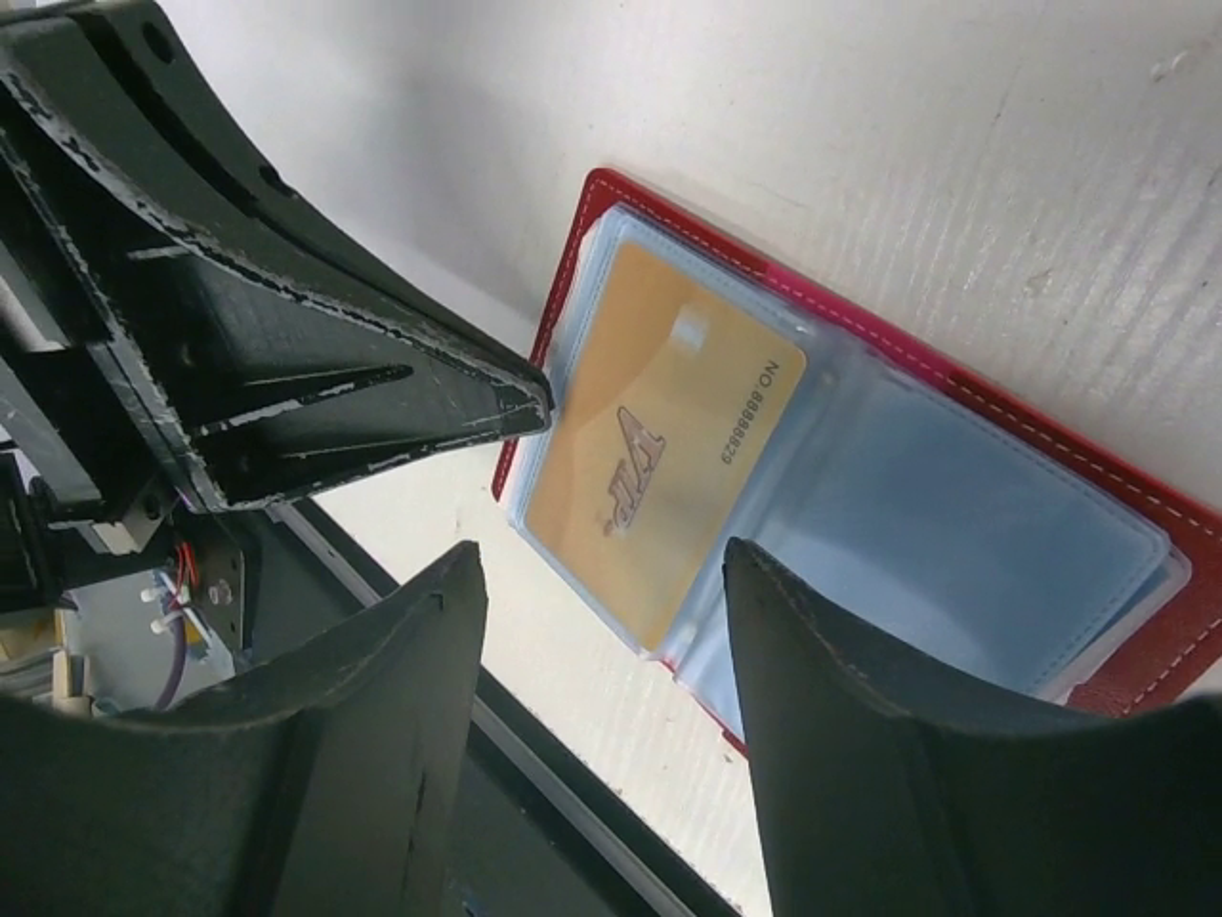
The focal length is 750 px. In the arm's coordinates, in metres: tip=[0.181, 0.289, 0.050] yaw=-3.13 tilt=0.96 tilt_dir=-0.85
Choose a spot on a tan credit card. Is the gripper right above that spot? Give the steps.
Tan credit card: at (680, 386)
Where the gripper would land: (692, 526)
Gap right in the picture ≈ -0.004 m
Gap up in the picture ≈ 0.031 m
Picture right, in the arm's axes = (cos(yaw), sin(yaw)) = (cos(-3.13), sin(-3.13)) = (-1.000, -0.012)
Picture up, in the arm's axes = (-sin(yaw), cos(yaw)) = (0.012, -1.000)
Move = gap right · picture right + gap up · picture up = -0.004 · (-1.000, -0.012) + 0.031 · (0.012, -1.000) = (0.004, -0.031) m
Goal = tip + move = (0.181, 0.289) + (0.004, -0.031) = (0.185, 0.258) m
Distance to move = √(0.004² + (-0.031)²) = 0.031 m
Lined up (within 0.02 m)? 0.031 ≥ 0.02, so no
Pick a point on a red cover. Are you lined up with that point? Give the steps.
Red cover: at (1165, 658)
Where the gripper would land: (692, 526)
Gap right in the picture ≈ 0.088 m
Gap up in the picture ≈ -0.007 m
Picture right, in the arm's axes = (cos(yaw), sin(yaw)) = (cos(-3.13), sin(-3.13)) = (-1.000, -0.012)
Picture up, in the arm's axes = (-sin(yaw), cos(yaw)) = (0.012, -1.000)
Move = gap right · picture right + gap up · picture up = 0.088 · (-1.000, -0.012) + (-0.007) · (0.012, -1.000) = (-0.088, 0.006) m
Goal = tip + move = (0.181, 0.289) + (-0.088, 0.006) = (0.093, 0.295) m
Distance to move = √((-0.088)² + 0.006²) = 0.088 m
Lined up (within 0.02 m)? 0.088 ≥ 0.02, so no
